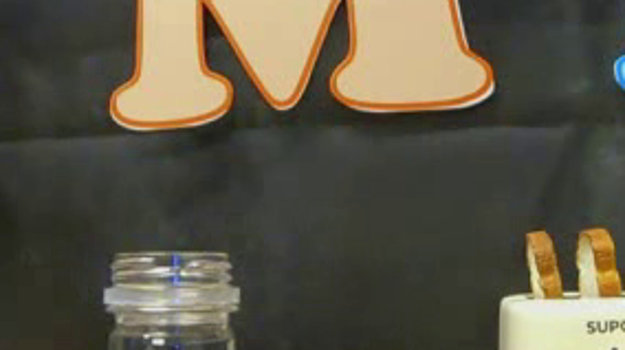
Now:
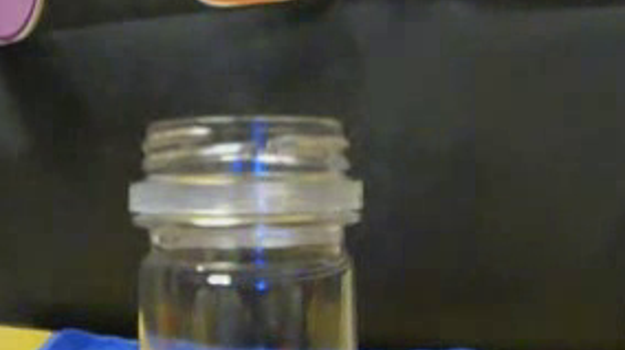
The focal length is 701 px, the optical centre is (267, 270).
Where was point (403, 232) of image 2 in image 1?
[292, 330]
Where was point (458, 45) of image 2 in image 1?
[340, 165]
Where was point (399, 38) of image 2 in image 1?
[290, 160]
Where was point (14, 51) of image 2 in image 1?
out of view
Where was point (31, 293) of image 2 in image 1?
out of view
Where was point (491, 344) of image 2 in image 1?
out of view
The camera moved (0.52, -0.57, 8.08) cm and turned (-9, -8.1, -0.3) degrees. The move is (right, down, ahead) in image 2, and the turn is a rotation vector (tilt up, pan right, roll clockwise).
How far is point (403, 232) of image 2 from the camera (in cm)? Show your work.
Same point in image 1: (292, 330)
Lens distortion: too large to triangulate
Depth by eye ≈ 52.5 cm
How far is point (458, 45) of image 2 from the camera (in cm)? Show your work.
Same point in image 1: (340, 165)
Lens distortion: too large to triangulate
Depth by eye ≈ 47.1 cm
